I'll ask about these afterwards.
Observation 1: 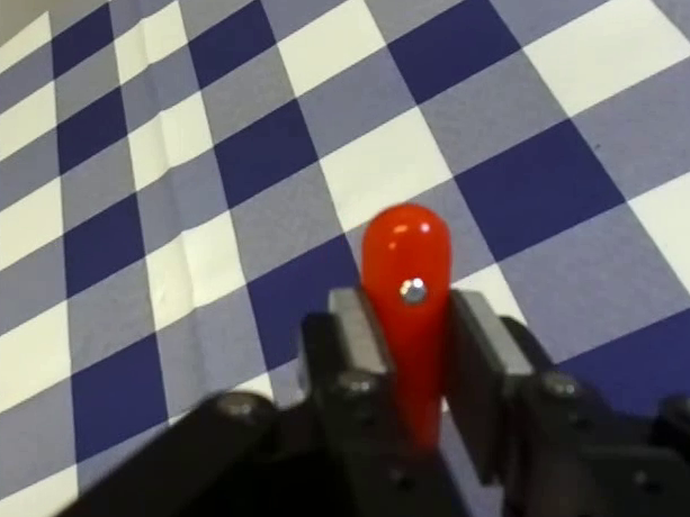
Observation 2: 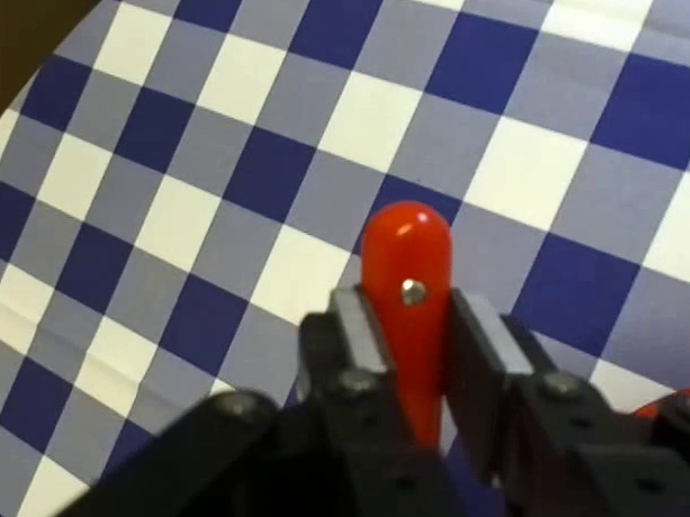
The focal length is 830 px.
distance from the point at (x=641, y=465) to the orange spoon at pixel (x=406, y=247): 6.7cm
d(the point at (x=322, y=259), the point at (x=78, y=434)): 18.0cm
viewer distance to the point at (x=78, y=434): 46.8cm
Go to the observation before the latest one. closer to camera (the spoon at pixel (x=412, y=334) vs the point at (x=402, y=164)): The spoon at pixel (x=412, y=334)
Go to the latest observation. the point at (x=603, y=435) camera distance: 12.1cm
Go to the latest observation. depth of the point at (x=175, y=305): 45.9cm
